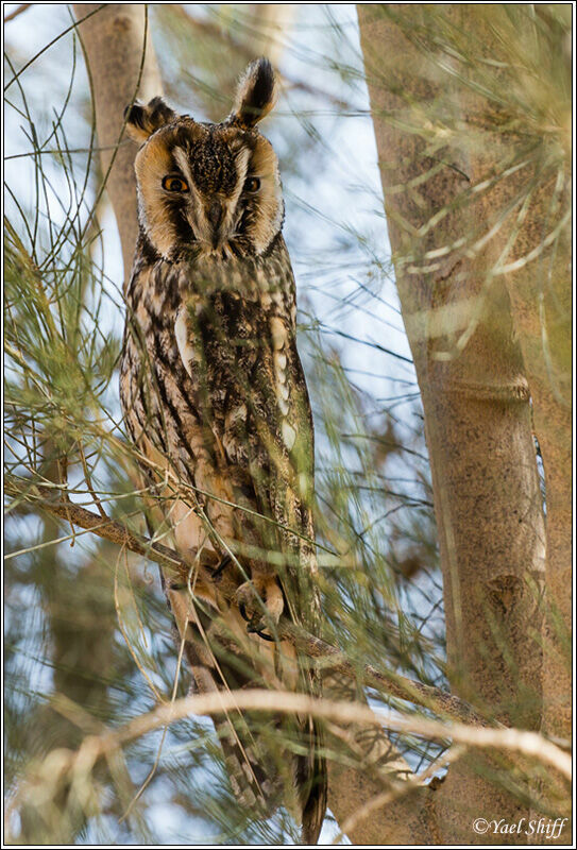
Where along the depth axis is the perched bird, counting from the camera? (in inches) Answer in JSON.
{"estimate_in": 29.5}
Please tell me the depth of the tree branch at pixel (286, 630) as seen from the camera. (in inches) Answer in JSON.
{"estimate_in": 26.4}
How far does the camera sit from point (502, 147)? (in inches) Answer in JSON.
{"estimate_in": 23.8}
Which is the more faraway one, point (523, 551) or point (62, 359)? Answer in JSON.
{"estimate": "point (523, 551)"}
